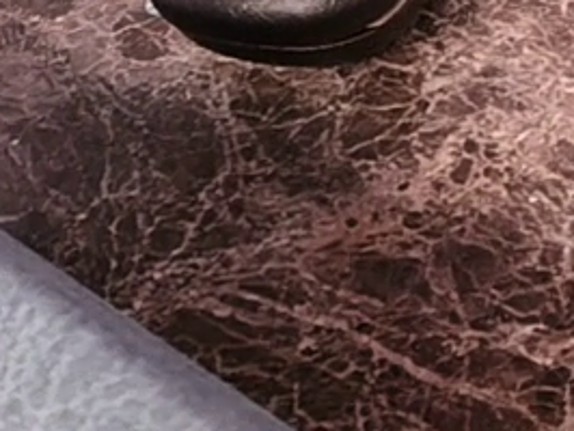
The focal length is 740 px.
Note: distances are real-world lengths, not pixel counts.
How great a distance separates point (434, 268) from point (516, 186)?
0.023 metres

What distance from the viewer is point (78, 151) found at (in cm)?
17.2

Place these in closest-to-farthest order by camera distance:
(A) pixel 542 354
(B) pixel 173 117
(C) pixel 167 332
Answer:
(A) pixel 542 354, (C) pixel 167 332, (B) pixel 173 117

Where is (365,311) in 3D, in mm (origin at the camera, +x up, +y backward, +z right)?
(-18, -138, 15)

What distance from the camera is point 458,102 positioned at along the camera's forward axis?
14.9 cm

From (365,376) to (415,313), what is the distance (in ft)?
0.048

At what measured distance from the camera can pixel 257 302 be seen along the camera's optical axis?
0.144 m

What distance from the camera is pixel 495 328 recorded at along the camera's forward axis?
0.130 metres

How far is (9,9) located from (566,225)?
160mm

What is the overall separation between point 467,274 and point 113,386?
0.093m

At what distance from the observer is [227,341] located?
0.469 ft

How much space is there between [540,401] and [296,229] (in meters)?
0.058

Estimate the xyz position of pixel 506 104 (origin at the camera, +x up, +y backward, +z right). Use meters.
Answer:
(0.023, -0.146, 0.044)

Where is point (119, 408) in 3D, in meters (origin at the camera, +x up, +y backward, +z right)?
(-0.015, -0.054, -0.013)

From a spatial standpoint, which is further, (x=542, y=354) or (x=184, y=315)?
(x=184, y=315)

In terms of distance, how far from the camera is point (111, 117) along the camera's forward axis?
173 millimetres

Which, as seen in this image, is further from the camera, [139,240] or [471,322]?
[139,240]

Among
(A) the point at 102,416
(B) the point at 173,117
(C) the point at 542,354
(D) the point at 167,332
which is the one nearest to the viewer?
(A) the point at 102,416

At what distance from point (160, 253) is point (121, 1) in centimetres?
7.5

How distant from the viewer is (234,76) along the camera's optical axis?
0.167m

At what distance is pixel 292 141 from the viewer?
0.156 meters

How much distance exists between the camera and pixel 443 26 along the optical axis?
0.157 metres
